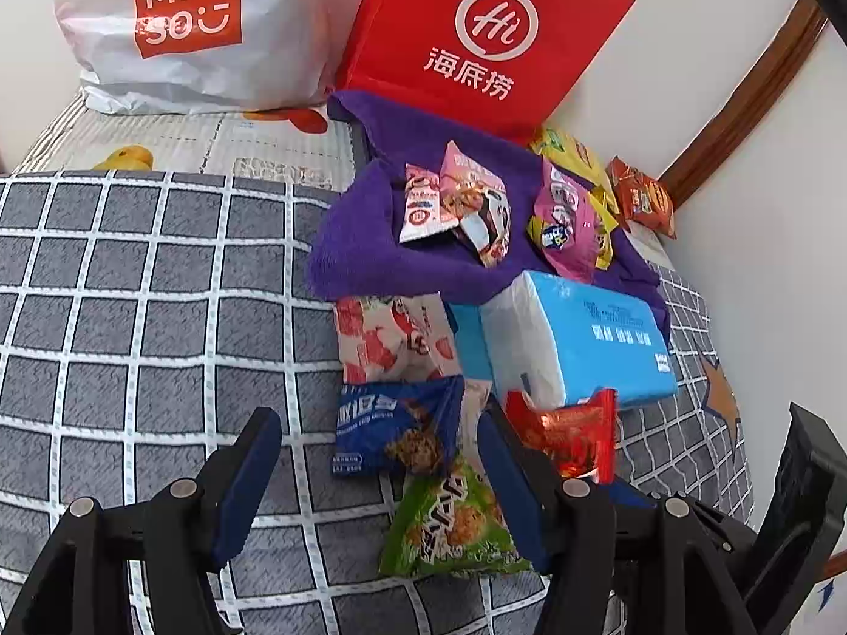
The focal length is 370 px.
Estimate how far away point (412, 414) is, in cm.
17.4
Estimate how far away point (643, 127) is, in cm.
48.1
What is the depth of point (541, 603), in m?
0.16
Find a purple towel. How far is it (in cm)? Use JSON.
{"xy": [356, 254], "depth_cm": 20.4}
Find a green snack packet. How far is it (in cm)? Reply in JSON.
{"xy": [447, 525], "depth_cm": 14.4}
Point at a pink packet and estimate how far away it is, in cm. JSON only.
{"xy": [562, 226], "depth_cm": 29.4}
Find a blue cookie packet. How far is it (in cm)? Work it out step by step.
Location: (393, 427)
Endpoints: (337, 426), (458, 425)
Span in the image = sqrt((458 - 337)**2 + (426 - 425)**2) = 121 px
Actual span ~ 5.9 cm
Distance = focal length * actual span / span in the image = 370 * 5.9 / 121 = 18.0 cm
